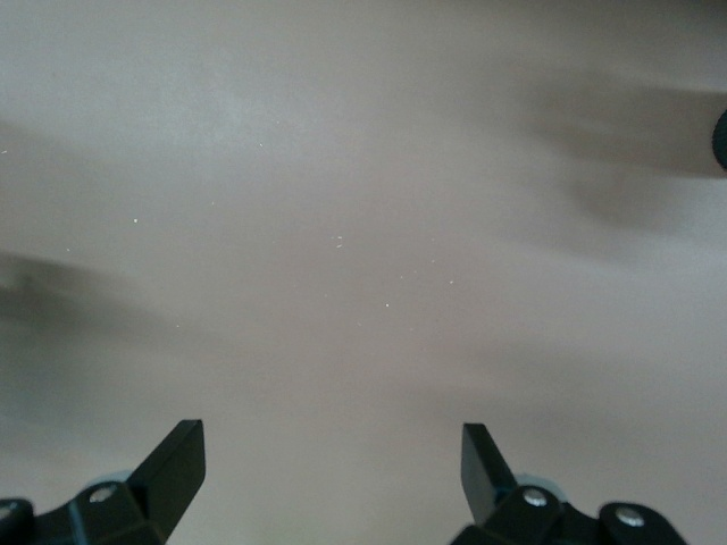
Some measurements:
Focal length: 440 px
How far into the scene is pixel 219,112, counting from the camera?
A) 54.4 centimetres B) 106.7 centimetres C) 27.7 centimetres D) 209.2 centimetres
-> A
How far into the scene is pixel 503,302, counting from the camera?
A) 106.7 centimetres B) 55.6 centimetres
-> B
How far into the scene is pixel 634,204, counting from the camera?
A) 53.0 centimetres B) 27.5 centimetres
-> A
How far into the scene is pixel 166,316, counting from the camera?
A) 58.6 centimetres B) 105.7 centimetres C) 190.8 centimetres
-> A
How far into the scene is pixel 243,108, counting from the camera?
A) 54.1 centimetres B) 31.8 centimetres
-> A
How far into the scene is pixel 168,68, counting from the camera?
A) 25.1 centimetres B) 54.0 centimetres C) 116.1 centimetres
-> B
